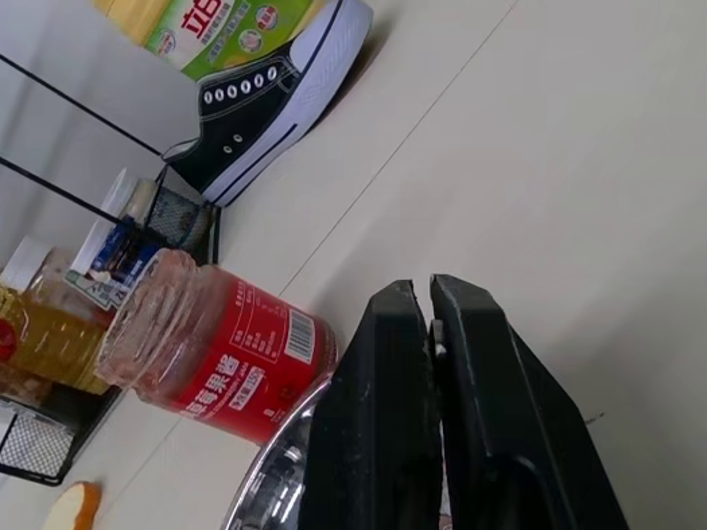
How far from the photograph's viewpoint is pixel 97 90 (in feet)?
1.967

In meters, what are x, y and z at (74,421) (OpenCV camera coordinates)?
(-0.281, 0.158, 0.545)

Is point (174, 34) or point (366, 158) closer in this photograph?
point (366, 158)

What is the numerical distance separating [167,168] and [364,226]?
0.392 meters

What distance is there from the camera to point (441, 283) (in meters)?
0.095

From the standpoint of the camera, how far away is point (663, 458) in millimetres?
99

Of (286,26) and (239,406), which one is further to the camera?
(286,26)

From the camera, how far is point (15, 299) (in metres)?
0.541

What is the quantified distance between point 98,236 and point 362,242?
358mm

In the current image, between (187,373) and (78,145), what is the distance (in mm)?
537

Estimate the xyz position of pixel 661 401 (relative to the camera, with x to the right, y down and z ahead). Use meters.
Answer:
(0.061, 0.027, 0.104)

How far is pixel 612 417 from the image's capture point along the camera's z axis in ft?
0.362

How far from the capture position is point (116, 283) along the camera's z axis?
0.535 m

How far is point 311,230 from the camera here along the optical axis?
324 millimetres

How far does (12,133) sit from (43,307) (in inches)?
8.55

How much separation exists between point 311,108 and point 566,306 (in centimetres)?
32.6

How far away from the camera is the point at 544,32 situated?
0.704 feet

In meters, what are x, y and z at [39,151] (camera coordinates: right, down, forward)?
(-0.368, -0.134, 0.624)

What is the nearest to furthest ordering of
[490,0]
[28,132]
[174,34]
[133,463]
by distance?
[490,0] → [133,463] → [174,34] → [28,132]

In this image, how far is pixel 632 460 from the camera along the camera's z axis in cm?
10.3

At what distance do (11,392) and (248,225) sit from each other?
297mm

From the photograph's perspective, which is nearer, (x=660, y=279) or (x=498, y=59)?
(x=660, y=279)

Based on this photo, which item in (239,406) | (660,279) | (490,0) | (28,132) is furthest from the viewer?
(28,132)
